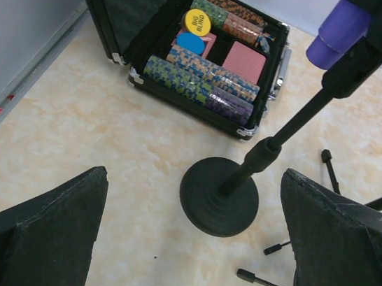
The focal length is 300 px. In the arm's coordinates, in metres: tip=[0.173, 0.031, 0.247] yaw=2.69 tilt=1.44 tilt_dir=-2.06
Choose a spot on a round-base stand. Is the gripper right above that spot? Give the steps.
Round-base stand: pixel (218, 196)
Where the gripper would land: (133, 262)
Offset right in the image: about 0.099 m
Offset up in the image: about 0.084 m
Image right, in the arm's axes = (cos(yaw), sin(yaw)) = (cos(2.69), sin(2.69)) = (-0.900, 0.436)
Image up, in the arm's axes = (-sin(yaw), cos(yaw)) = (-0.436, -0.900)
Move = offset right * image right + offset up * image up = 0.099 * (-0.900, 0.436) + 0.084 * (-0.436, -0.900) = (-0.126, -0.032) m
Goal = tip + move = (0.173, 0.031) + (-0.126, -0.032) = (0.047, -0.001) m
Length of the move = sqrt((-0.126)^2 + (-0.032)^2) = 0.130 m
Lined up (within 0.02 m)? 0.130 >= 0.02, so no
